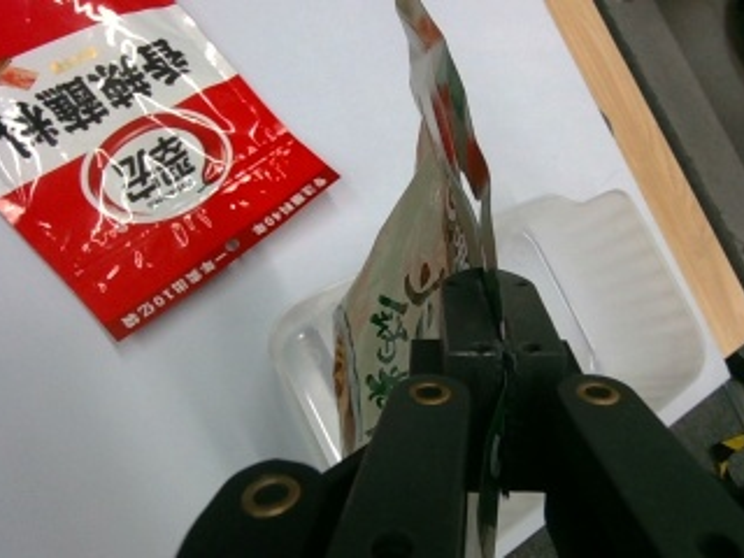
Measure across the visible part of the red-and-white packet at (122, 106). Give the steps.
Actual span ≈ 15.8 cm
Edge pixels: (5, 215), (201, 34)
Apparent span = √((201 - 5)² + (215 - 34)²) = 267 px
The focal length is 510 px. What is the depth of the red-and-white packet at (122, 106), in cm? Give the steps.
Depth = focal length · actual span / apparent span = 510 · 15.8 / 267 = 30.2 cm
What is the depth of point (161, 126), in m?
0.302
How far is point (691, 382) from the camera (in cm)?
30.4
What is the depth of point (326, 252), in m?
0.327
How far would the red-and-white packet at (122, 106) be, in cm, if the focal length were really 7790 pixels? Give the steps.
Depth = focal length · actual span / apparent span = 7790 · 15.8 / 267 = 461.0 cm
